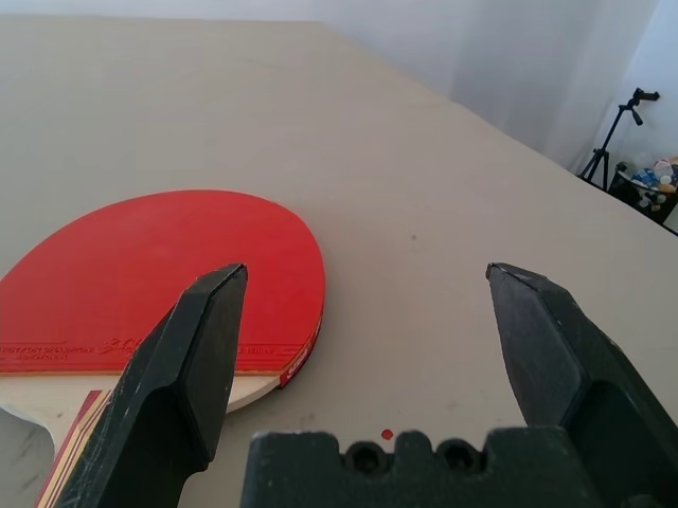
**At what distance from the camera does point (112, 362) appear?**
about 15.2 cm

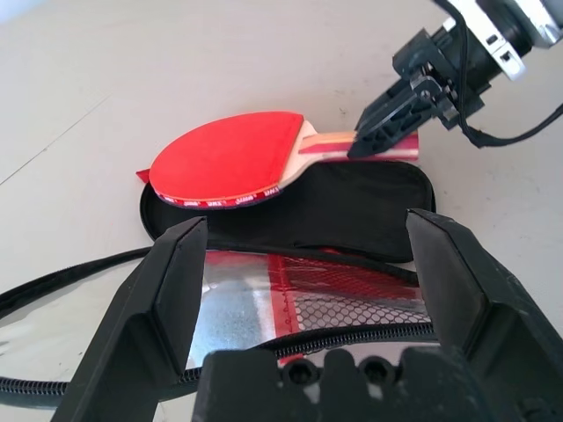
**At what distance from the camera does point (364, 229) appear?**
about 27.8 cm

